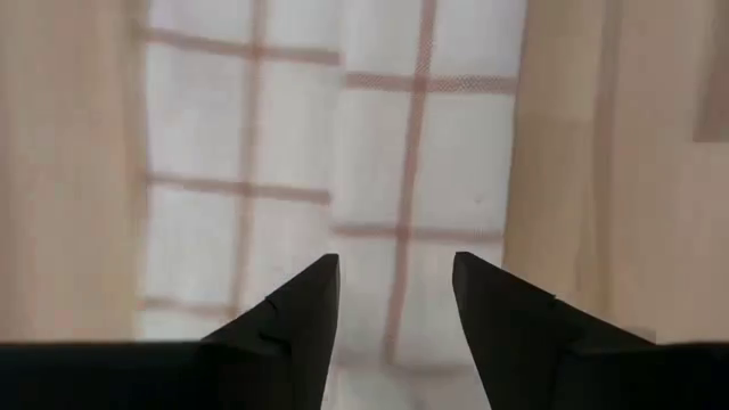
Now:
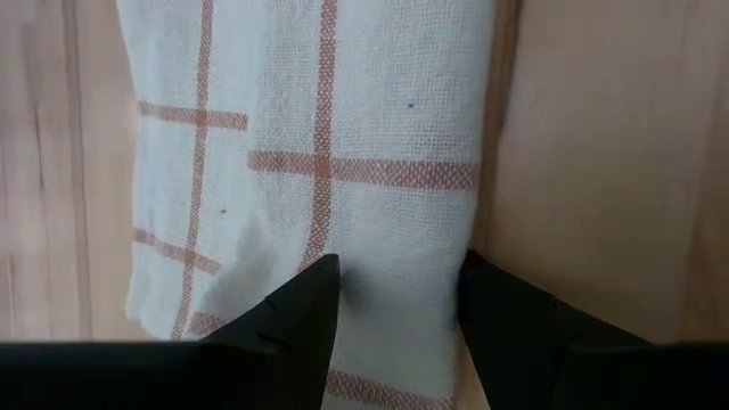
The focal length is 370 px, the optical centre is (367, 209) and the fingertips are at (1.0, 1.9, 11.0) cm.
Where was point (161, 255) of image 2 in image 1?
[184, 318]
